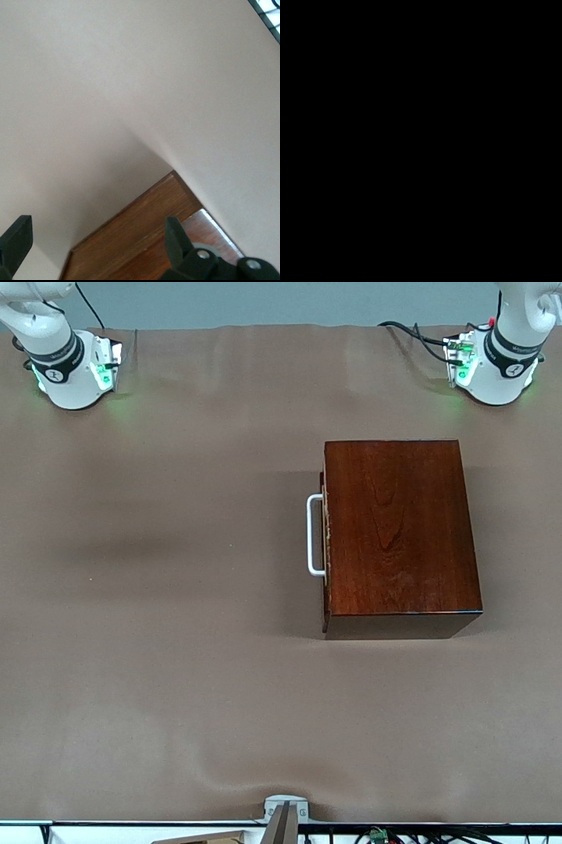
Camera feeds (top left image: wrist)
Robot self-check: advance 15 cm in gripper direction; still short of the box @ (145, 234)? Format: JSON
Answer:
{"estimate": true}
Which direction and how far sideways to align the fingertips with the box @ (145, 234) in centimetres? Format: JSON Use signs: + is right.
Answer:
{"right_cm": 6.7}
